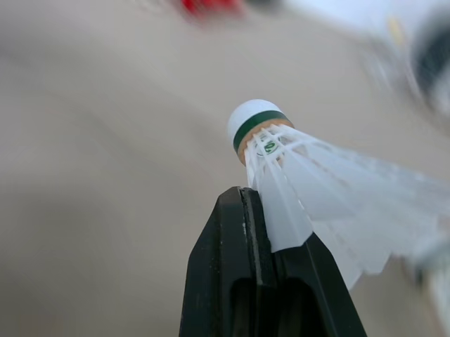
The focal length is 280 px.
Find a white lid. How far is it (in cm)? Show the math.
Location: (252, 107)
Edge pixels: (227, 129), (270, 102)
Span in pixels = sqrt((270 - 227)**2 + (129 - 102)**2) = 51 px
Physical span ~ 2.1 cm
Distance from the camera = focal length * physical span / span in pixels = 280 * 2.1 / 51 = 11.5 cm
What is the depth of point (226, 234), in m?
0.065
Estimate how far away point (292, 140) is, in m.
0.101
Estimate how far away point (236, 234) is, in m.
0.064
